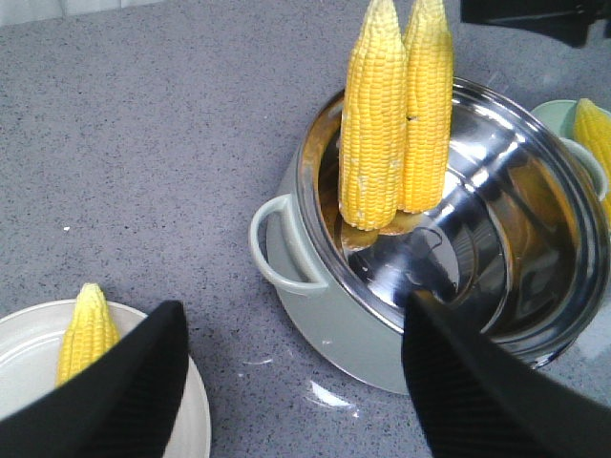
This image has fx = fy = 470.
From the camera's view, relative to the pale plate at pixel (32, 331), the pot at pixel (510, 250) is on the right.
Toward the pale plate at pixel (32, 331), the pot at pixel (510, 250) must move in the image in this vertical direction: down.
